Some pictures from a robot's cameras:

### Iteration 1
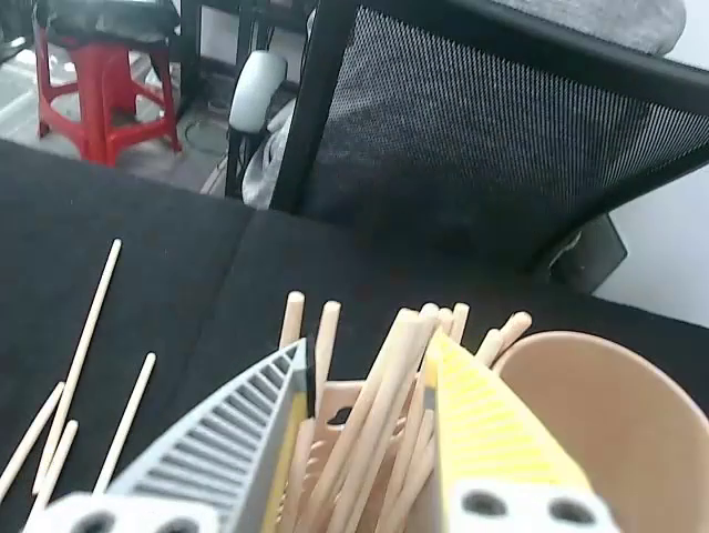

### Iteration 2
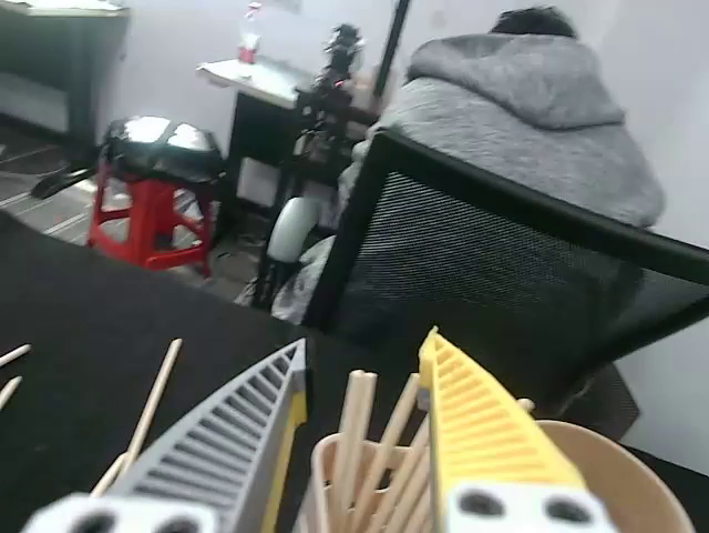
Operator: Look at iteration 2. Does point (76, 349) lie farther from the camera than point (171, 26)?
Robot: no
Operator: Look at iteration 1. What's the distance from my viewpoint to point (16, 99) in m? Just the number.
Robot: 1.64
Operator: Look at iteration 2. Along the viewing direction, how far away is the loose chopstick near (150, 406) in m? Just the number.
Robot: 0.38
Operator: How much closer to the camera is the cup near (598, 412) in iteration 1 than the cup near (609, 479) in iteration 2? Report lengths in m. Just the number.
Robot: 0.03
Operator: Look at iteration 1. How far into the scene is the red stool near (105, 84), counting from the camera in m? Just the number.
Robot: 1.38
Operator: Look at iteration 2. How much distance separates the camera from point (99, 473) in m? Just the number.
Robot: 0.33
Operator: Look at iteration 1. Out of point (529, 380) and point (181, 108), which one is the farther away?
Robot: point (181, 108)
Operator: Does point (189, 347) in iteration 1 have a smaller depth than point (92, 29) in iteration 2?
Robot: yes
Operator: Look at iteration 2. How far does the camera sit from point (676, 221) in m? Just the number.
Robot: 1.26
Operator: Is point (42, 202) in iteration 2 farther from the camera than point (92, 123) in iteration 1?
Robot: yes
